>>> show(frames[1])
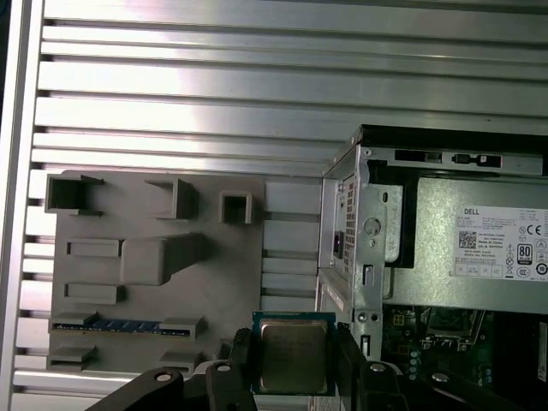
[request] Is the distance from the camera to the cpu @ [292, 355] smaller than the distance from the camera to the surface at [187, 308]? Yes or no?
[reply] Yes
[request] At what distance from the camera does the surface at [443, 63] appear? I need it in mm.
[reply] 362 mm
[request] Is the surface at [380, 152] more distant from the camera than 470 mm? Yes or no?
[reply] No
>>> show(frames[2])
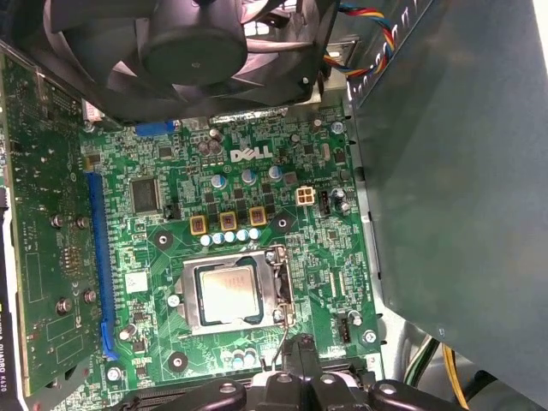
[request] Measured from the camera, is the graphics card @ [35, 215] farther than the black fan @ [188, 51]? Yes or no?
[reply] Yes
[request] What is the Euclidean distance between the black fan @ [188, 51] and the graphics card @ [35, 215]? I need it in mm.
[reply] 104 mm
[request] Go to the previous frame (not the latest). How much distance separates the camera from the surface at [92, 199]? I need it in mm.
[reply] 356 mm
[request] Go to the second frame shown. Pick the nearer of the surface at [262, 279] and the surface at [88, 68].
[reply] The surface at [88, 68]
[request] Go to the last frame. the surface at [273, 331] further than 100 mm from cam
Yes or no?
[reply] Yes
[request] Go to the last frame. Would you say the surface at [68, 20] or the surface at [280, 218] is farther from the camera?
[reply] The surface at [280, 218]
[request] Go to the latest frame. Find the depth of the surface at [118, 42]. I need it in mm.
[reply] 117 mm
